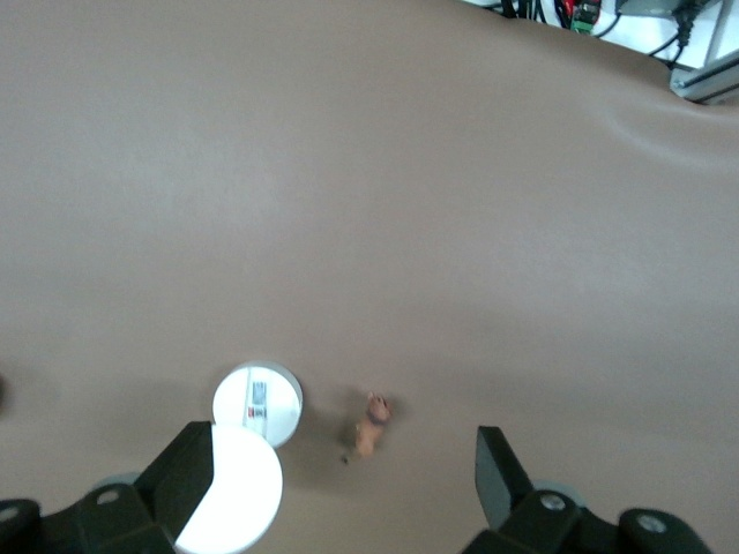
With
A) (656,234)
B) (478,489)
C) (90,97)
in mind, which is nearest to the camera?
(478,489)

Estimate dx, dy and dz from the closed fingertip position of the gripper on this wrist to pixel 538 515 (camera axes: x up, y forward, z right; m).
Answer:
(0.010, -0.065, 0.047)

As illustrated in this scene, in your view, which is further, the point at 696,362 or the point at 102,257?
the point at 696,362

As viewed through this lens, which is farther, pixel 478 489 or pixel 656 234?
pixel 656 234

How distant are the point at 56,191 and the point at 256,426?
42.0cm

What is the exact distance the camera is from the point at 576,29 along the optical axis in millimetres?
614

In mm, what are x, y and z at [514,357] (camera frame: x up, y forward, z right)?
(-110, 655, 207)

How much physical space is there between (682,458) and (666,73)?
573mm

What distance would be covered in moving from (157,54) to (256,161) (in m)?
0.19

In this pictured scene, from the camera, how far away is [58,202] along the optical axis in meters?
0.60

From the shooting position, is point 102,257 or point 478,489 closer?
point 478,489

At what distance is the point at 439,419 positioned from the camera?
0.66 metres

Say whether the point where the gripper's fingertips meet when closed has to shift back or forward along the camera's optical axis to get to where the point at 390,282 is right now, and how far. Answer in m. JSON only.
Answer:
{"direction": "forward", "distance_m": 0.471}

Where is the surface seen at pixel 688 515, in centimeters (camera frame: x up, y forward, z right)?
(-36.4, 69.2, 49.1)

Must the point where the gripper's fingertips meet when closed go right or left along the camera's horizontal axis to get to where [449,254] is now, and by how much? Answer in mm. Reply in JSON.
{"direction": "right", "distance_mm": 119}

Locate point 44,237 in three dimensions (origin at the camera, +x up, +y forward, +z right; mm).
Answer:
(61, 605, -449)

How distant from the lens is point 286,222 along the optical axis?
0.62 m

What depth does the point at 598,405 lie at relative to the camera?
669mm

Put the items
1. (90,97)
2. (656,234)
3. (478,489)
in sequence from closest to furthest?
(478,489), (90,97), (656,234)

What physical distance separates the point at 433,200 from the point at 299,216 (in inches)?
7.40

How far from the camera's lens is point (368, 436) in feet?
1.98

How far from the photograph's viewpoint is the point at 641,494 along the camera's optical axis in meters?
0.69

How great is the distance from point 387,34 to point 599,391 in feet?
1.96

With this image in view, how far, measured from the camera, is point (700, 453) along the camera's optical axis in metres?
0.68

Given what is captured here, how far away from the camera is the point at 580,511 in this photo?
0.10 m

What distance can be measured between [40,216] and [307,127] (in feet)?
1.25

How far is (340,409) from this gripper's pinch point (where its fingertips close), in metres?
0.50
